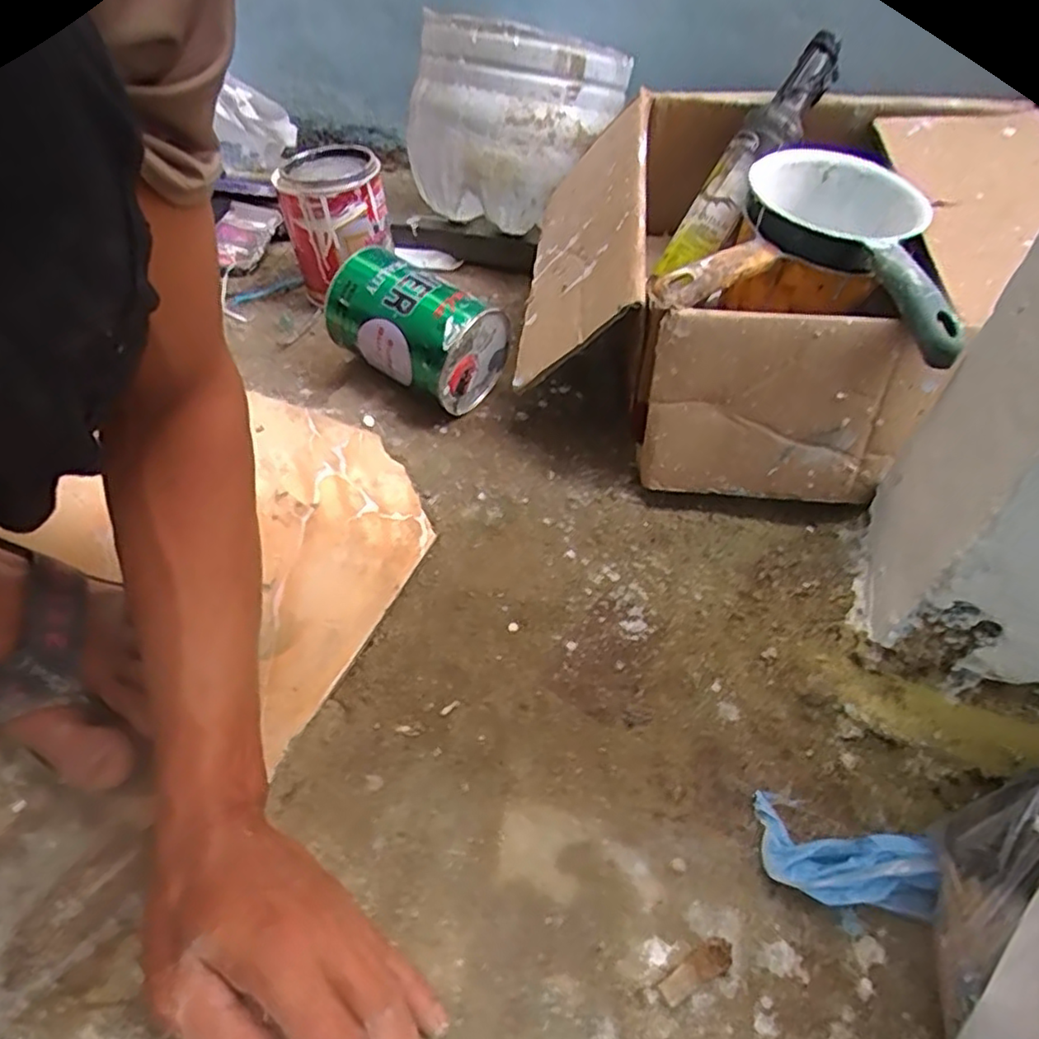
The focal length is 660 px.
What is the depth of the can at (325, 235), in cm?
69.0
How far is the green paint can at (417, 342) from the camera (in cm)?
60.7
